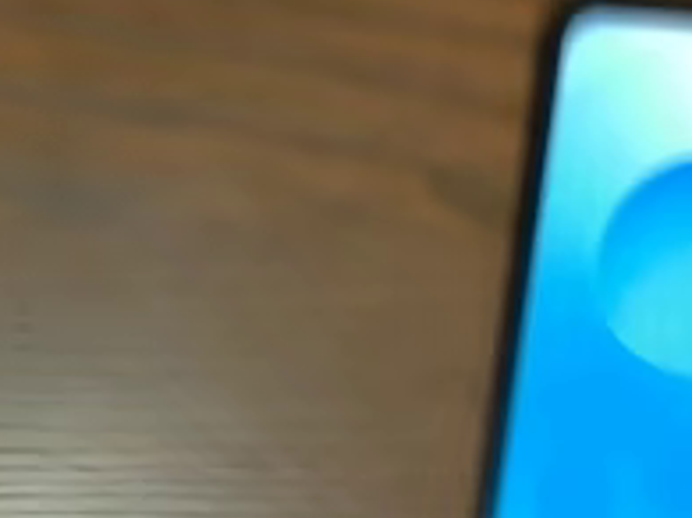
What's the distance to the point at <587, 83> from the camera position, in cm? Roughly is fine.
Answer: 23 centimetres.
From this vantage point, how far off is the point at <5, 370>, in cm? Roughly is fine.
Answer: The depth is 22 centimetres.
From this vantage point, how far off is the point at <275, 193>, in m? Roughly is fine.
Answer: Maybe 0.23 metres.
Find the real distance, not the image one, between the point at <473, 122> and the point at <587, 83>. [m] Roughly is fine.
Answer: 0.02 metres or so.
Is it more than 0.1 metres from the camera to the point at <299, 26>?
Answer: Yes.
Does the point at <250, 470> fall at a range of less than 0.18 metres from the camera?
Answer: No.
